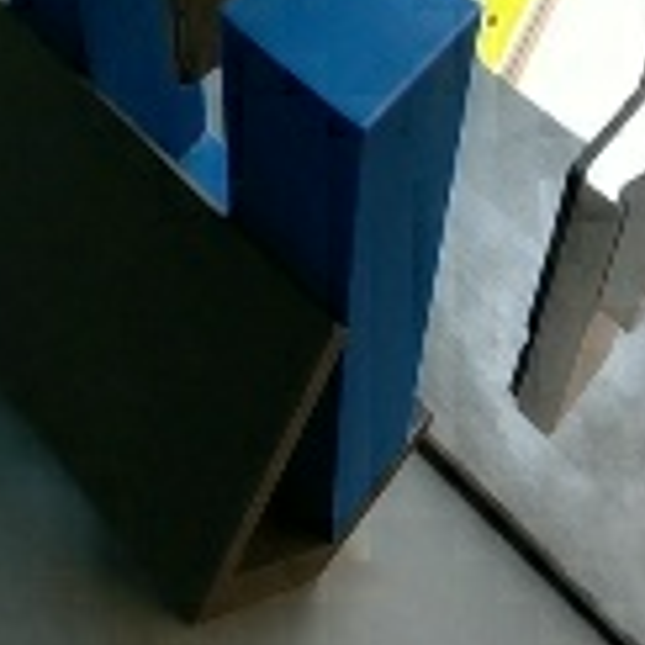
[request] Looking at this photo, is the spot at (520,605) farther from the camera than the spot at (288,383)?
[reply] Yes.
[request] Distance from the spot at (510,224) to the spot at (81,430)?
[reply] Approximately 32.4 cm.
[request] Estimate depth: the spot at (140,573).
[reply] Approximately 15.1 cm.
